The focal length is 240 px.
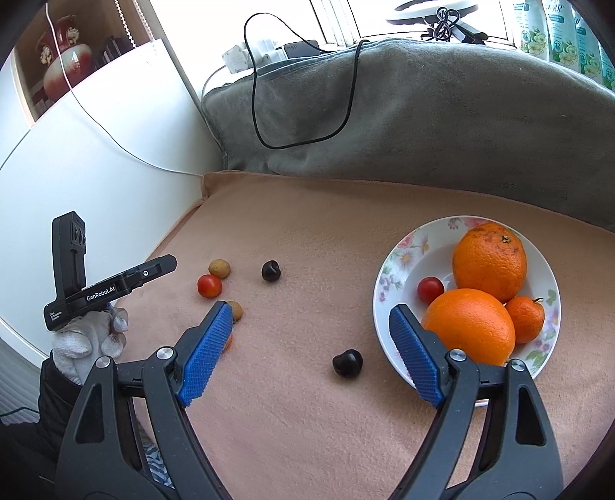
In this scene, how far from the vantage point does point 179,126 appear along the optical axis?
1.296 feet

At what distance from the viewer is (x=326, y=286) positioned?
0.250 metres

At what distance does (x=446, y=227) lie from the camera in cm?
21.3

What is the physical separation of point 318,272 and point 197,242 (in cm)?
24.7

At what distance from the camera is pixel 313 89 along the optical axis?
0.251 meters

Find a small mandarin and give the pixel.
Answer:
(525, 319)

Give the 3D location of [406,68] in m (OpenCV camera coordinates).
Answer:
(0.098, -0.177, 0.176)

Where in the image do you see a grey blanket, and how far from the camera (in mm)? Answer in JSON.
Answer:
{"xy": [442, 115], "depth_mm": 187}

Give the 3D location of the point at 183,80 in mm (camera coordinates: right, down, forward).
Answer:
(-266, -343, 359)

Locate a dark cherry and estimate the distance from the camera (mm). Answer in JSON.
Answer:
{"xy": [347, 364], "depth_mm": 171}

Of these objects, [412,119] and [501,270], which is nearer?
[501,270]

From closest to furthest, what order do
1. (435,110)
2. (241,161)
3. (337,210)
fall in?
(435,110) → (337,210) → (241,161)

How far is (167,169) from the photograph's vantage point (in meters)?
0.403

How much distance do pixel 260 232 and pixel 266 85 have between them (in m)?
0.214

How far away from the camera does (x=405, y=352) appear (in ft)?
0.289

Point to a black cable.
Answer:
[308, 142]

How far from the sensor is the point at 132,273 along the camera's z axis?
18.3cm

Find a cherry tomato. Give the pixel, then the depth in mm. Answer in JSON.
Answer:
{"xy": [431, 289], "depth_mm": 181}

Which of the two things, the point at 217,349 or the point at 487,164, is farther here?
the point at 487,164

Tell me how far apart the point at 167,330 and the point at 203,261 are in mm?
124

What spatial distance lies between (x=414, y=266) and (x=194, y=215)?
434 millimetres

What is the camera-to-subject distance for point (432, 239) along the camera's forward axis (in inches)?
8.44
